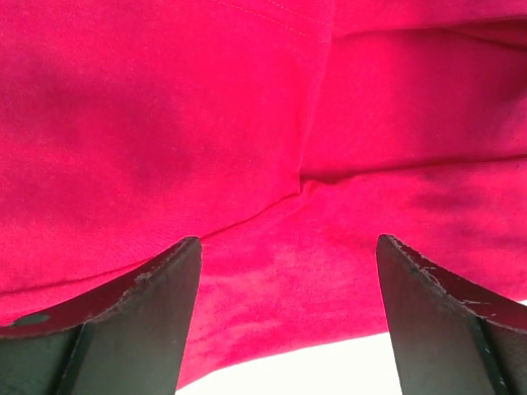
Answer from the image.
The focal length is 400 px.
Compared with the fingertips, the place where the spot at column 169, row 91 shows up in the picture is higher.
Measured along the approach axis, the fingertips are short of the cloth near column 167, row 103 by 6 centimetres.
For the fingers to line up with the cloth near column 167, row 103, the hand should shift 5 centimetres to the left.
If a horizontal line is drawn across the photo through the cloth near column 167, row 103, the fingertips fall below it.
